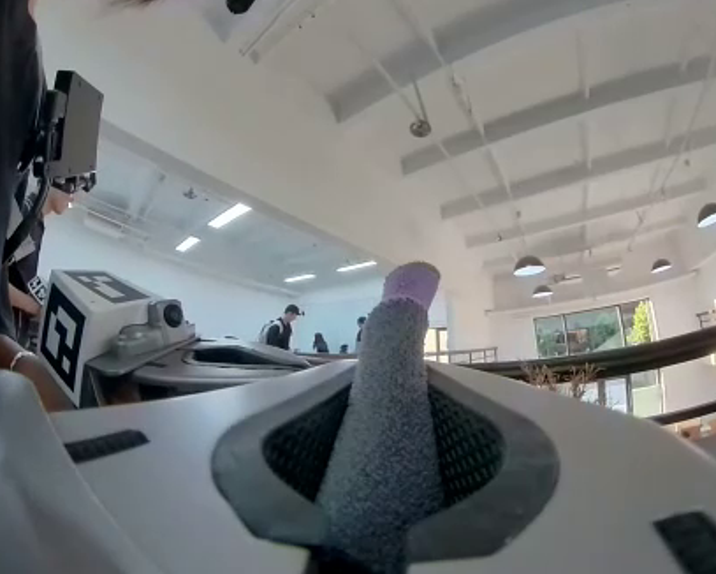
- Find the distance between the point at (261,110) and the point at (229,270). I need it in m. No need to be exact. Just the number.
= 5.2
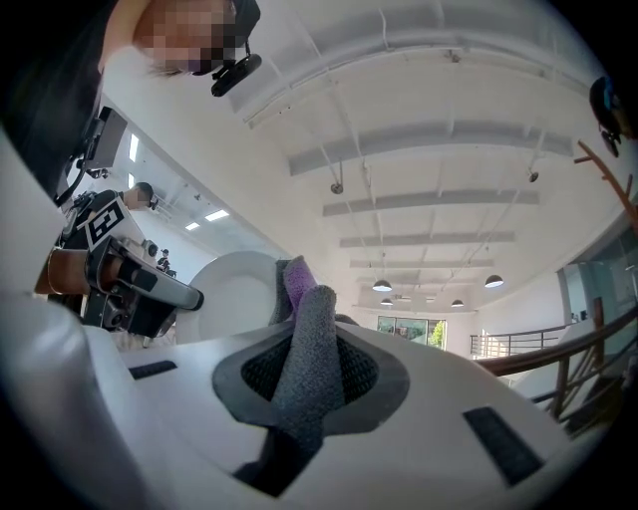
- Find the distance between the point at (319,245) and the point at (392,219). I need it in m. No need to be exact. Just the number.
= 2.1
